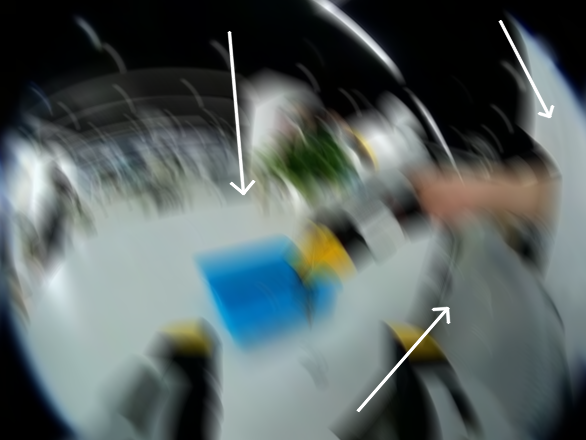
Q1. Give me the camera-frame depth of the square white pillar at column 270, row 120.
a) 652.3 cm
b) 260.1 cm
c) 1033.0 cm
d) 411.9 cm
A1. b)

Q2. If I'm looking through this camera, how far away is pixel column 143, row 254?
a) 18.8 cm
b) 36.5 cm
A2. b)

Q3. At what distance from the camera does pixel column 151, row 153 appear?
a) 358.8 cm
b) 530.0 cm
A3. a)

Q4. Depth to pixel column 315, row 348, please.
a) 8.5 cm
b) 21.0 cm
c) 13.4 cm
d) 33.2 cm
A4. b)

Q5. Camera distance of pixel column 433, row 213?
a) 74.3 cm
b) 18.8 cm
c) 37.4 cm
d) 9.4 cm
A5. b)

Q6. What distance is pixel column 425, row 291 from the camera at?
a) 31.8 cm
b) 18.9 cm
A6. a)

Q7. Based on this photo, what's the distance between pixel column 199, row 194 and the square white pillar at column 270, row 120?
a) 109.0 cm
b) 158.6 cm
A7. b)

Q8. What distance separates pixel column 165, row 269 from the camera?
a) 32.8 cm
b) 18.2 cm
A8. a)

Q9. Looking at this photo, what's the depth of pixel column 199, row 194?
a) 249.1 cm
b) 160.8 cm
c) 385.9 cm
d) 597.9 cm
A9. a)

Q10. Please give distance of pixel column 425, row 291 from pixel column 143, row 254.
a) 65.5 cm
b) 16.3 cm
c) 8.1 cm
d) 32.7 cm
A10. a)

